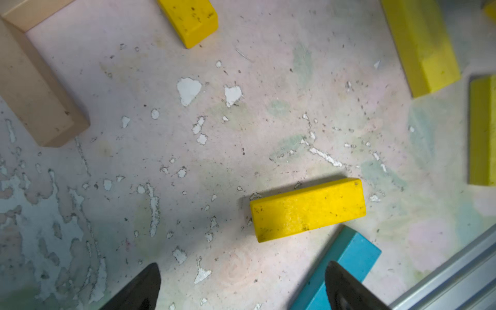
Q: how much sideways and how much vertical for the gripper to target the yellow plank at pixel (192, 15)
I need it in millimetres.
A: 35 left / 121 up
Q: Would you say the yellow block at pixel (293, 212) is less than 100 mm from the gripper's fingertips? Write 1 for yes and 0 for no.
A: 1
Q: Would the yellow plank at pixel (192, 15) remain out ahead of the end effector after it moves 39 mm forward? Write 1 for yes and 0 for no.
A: 1
